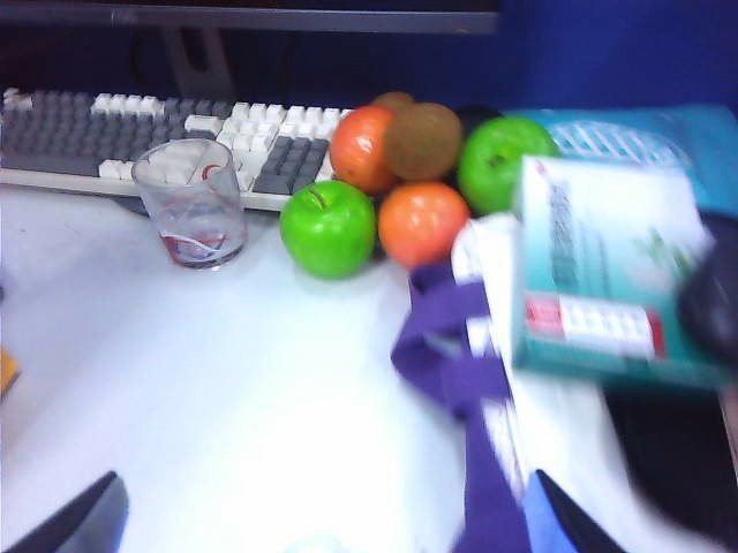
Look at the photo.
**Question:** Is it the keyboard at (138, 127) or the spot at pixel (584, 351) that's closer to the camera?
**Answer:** the spot at pixel (584, 351)

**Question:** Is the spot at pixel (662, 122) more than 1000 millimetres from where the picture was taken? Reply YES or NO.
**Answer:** NO

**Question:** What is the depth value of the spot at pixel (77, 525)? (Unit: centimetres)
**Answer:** Roughly 7.9 centimetres from the viewpoint.

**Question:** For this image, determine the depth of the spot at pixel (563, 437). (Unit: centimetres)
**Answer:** The camera is 28.8 centimetres from the spot at pixel (563, 437).

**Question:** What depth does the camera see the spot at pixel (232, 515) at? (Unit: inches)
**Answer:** 12.2 inches or so.

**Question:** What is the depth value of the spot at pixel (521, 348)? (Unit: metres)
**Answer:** Depth: 0.286 metres.

